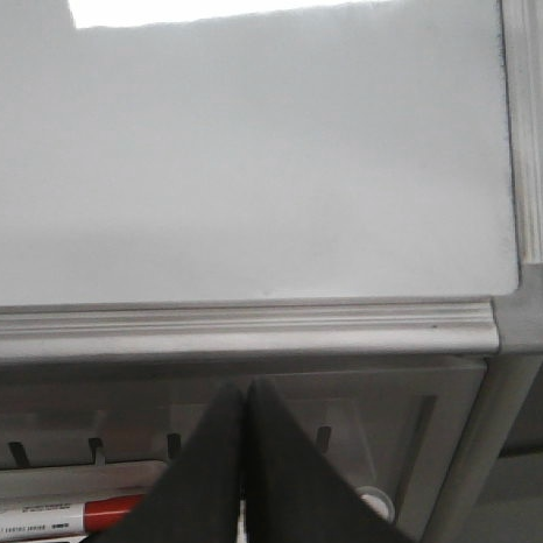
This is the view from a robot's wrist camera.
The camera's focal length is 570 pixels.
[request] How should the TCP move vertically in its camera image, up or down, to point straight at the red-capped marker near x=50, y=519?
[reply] Down
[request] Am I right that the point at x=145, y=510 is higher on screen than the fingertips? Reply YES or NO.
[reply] NO
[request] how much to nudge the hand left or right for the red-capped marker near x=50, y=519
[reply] 10.0 cm left
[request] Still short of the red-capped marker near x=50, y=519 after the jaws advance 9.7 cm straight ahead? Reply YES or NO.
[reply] YES
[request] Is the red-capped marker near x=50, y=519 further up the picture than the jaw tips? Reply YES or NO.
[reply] NO
